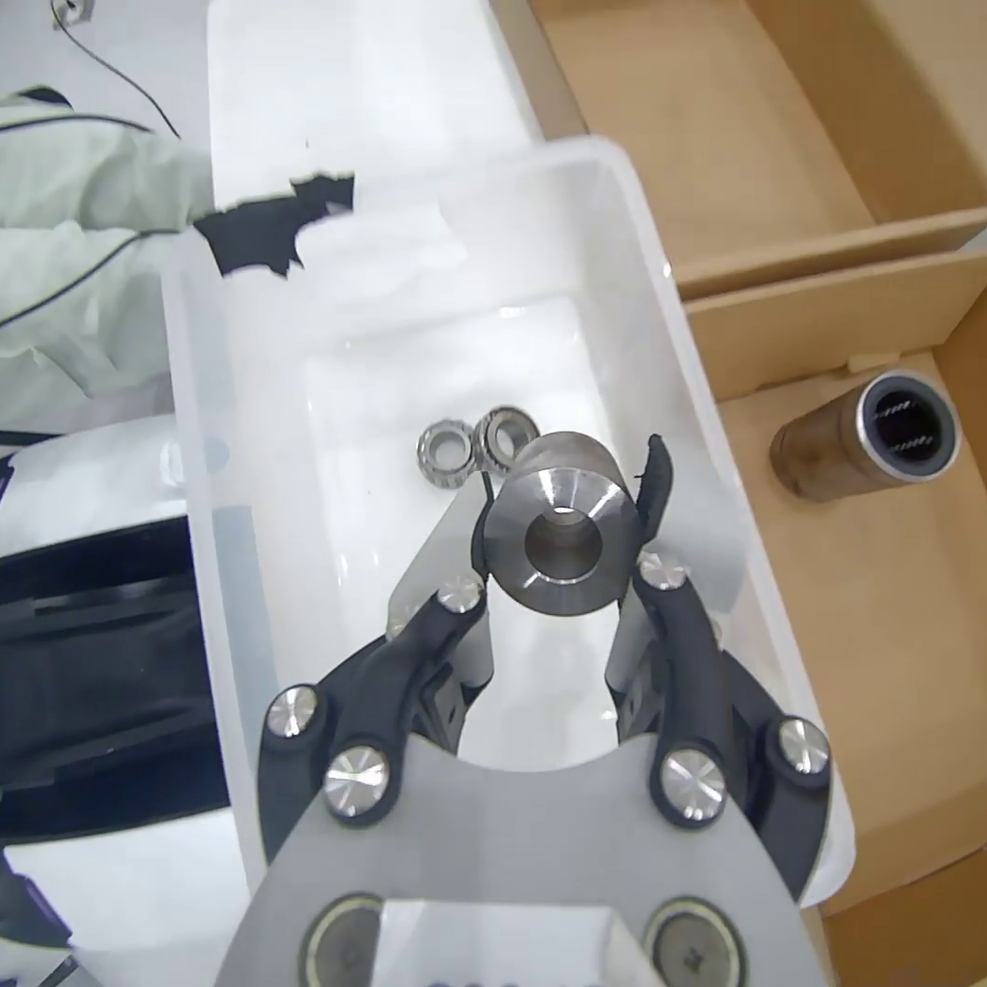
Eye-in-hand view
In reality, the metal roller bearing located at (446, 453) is 0.031 meters wide.
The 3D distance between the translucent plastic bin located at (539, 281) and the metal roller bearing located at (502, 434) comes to 0.095 meters.
